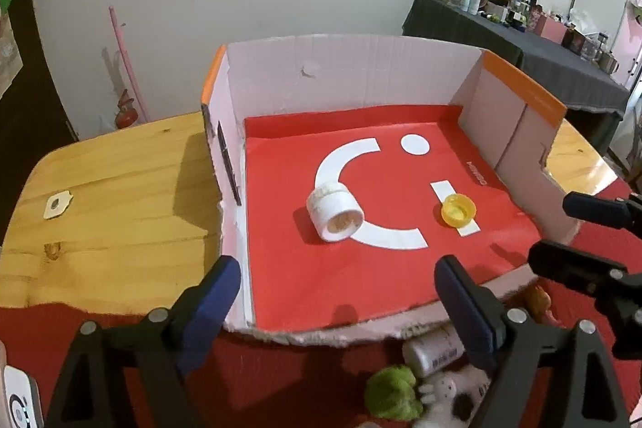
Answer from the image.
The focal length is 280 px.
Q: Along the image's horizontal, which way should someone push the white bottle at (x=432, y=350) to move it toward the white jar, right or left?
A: left
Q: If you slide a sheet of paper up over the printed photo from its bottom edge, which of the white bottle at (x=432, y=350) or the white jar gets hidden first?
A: the white bottle
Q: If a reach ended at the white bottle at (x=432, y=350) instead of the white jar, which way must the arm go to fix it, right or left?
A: left
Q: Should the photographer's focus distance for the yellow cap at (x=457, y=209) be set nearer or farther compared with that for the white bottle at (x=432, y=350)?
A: farther
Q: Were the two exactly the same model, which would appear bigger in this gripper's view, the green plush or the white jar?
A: the green plush
